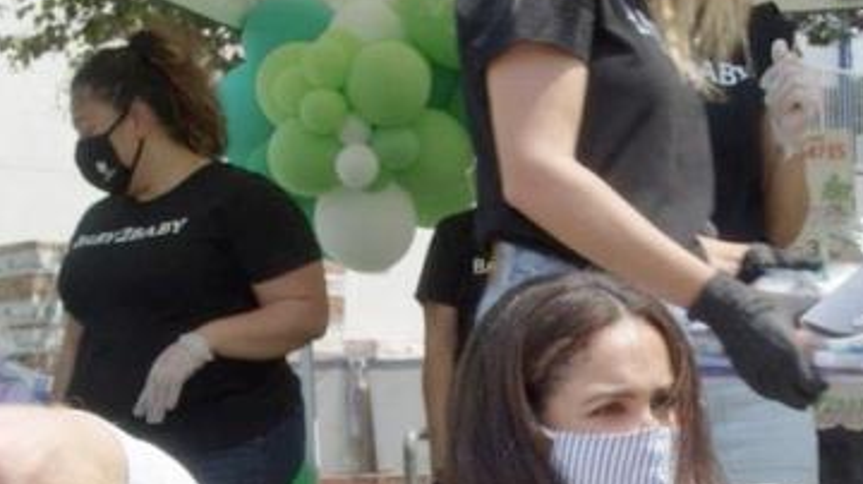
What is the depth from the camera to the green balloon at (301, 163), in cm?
639.5
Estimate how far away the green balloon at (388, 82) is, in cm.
619.1
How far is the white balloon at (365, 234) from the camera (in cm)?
653.5
